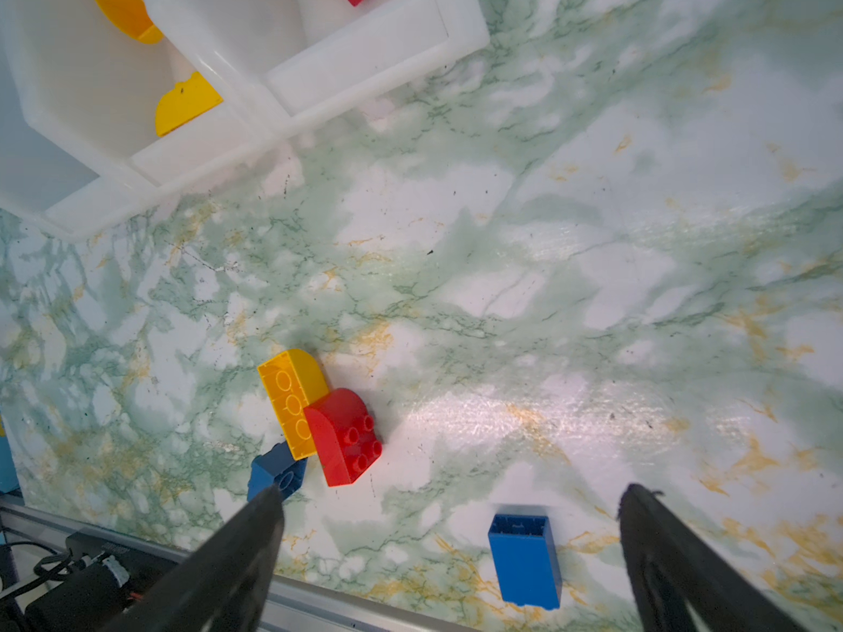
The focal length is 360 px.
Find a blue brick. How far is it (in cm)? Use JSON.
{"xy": [519, 534], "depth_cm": 19.6}
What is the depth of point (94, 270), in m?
0.341
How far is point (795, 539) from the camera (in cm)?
15.8
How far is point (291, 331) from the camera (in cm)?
25.5
